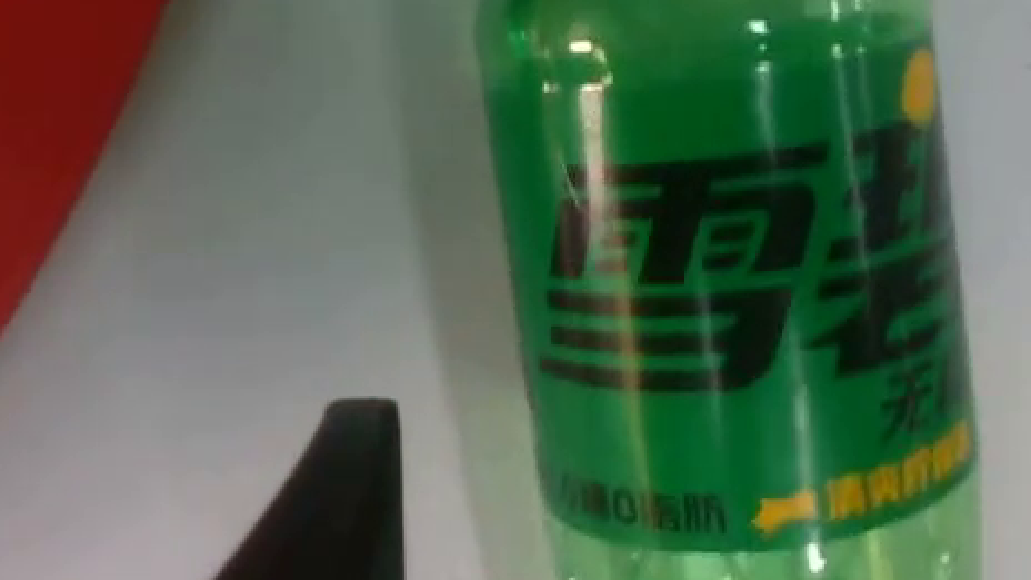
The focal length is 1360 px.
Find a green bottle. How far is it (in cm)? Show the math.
Location: (709, 50)
Edge pixels: (488, 121), (935, 73)
Apparent span = sqrt((935 - 488)**2 + (121 - 73)**2) = 450 px
True span ~ 5.8 cm
Depth = focal length * true span / apparent span = 1360 * 5.8 / 450 = 17.5 cm
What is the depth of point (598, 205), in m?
0.172
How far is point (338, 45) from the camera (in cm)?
21.0
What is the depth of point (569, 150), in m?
0.174
